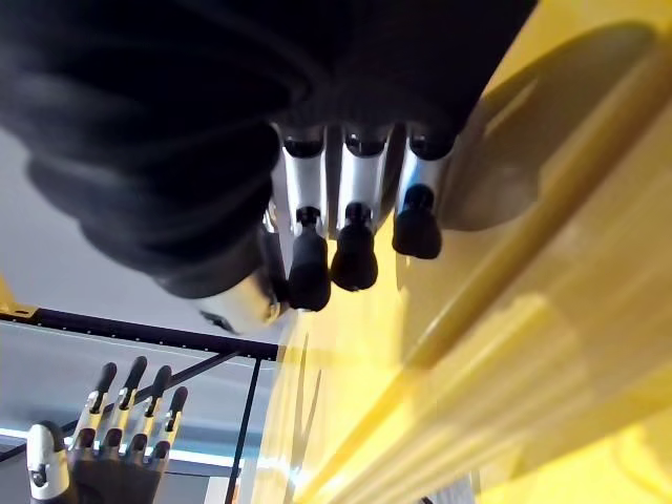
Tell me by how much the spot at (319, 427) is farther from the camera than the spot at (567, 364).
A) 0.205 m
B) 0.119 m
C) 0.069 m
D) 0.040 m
B
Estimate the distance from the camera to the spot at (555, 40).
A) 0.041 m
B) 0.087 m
B
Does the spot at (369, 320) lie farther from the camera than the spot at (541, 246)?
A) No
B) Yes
B
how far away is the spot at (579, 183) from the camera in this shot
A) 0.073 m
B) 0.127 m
A
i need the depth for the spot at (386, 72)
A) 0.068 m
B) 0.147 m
A
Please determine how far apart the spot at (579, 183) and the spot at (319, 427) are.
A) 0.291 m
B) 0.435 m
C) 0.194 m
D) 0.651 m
C
